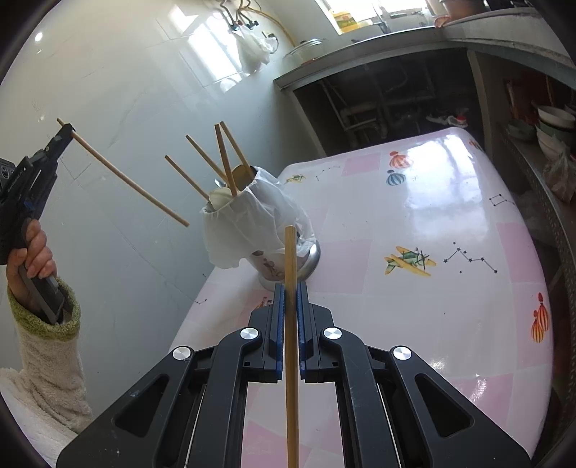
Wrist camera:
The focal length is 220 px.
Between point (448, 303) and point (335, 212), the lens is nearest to point (448, 303).
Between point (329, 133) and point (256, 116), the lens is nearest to point (256, 116).
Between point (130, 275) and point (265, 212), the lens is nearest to point (265, 212).
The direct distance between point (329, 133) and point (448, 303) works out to 56.1 in.
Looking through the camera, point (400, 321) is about 8.6 in away.
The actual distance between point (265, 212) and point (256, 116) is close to 34.1 in.
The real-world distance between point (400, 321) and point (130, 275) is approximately 26.4 in.
